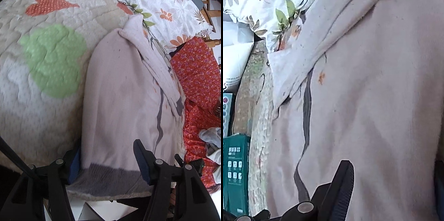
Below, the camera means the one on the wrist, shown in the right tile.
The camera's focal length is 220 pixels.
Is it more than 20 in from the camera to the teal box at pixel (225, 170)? yes
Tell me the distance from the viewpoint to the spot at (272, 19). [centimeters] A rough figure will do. 59 cm
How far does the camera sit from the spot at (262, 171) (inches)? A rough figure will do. 20 in
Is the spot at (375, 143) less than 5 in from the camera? no
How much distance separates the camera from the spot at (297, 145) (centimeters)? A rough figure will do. 31 cm
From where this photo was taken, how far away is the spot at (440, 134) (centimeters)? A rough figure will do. 11 cm
